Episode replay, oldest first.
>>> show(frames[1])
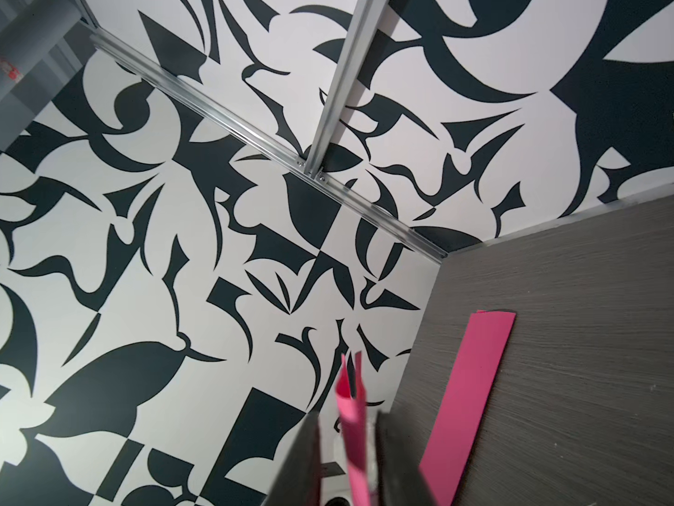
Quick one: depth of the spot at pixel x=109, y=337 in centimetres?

63.5 cm

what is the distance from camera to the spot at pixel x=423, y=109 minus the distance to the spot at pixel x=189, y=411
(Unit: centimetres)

-18.8 cm

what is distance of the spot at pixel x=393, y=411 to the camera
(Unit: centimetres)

68.0 cm

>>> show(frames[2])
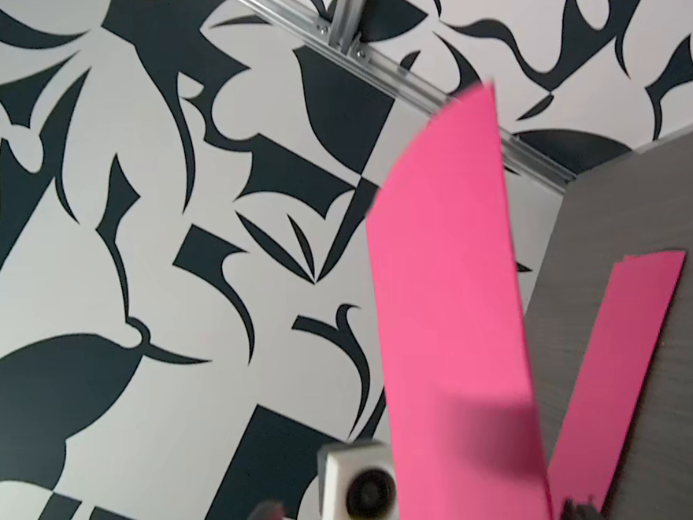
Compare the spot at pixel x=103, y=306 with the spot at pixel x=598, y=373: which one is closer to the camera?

the spot at pixel x=598, y=373

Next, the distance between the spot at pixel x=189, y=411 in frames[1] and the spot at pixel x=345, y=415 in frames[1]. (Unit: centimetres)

68.3 cm

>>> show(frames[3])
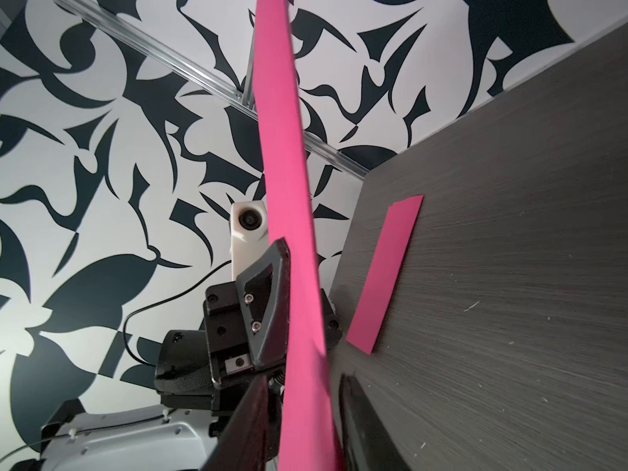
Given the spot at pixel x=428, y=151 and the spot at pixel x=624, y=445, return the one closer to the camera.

the spot at pixel x=624, y=445

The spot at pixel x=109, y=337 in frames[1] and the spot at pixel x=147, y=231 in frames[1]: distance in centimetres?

20.5 cm

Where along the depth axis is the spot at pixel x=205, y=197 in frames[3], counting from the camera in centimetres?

69.8 cm

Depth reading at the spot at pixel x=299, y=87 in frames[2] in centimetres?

76.3 cm

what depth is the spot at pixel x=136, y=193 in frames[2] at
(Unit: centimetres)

72.1 cm

